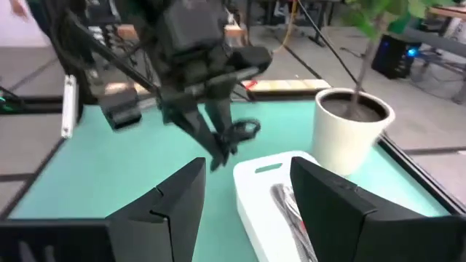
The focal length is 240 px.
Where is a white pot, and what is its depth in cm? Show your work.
Location: (345, 137)
Opposite edges: (316, 107), (371, 147)
Size in the image = sqrt((371 - 316)^2 + (147 - 107)^2) = 68 px
Physical size ≈ 11.7 cm
Distance from the camera = focal length * physical size / size in the image = 240 * 11.7 / 68 = 41.3 cm
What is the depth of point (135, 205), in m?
0.063
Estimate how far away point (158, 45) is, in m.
0.212
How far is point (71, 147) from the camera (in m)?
0.510
